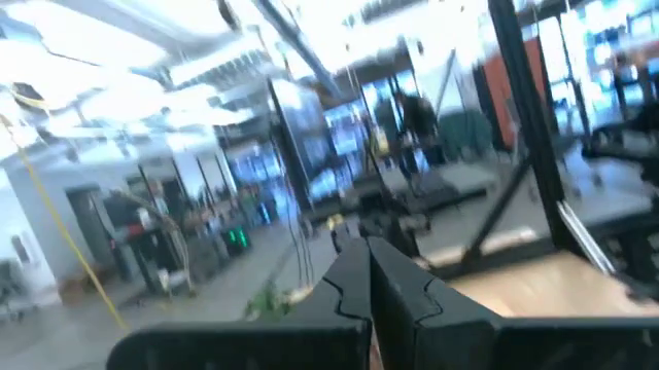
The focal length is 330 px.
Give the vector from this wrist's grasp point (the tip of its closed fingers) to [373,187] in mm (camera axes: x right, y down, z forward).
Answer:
(67, -22, 523)

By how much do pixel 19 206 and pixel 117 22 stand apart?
303.9 cm

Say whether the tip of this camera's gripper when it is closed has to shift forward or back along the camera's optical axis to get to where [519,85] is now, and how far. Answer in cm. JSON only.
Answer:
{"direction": "forward", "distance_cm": 56.3}

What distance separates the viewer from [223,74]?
4.614m

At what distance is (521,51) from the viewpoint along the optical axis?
25.94 inches

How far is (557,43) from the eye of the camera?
371.5 centimetres

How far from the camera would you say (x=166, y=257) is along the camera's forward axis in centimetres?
456.4

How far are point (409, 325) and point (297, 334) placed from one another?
0.118 ft

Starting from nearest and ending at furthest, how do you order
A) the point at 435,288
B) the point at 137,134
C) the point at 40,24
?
the point at 435,288
the point at 40,24
the point at 137,134

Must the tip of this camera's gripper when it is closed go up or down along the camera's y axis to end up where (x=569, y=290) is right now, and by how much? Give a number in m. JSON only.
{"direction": "down", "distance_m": 0.159}

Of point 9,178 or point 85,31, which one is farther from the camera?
point 9,178

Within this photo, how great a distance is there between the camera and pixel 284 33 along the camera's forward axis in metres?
3.909

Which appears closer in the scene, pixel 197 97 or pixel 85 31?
pixel 85 31

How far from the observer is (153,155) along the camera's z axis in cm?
485.8

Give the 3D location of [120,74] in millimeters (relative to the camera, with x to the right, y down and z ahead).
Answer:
(-2725, -1480, 4259)

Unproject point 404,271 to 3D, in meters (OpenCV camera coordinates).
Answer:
(0.017, 0.019, 0.078)

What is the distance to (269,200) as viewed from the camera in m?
5.145

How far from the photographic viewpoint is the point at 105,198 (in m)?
4.437

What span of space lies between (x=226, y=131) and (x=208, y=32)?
1.380 metres

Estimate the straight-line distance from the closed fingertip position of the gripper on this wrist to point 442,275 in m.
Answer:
0.716

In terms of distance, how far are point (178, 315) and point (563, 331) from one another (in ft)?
13.401

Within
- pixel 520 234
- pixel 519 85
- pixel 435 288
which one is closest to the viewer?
pixel 435 288

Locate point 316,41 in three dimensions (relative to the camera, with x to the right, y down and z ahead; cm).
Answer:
(-20.5, -193.0, 434.5)

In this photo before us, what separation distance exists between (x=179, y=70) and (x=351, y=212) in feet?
15.476

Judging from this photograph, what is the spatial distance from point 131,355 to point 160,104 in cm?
553.6

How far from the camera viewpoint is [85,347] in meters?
3.408
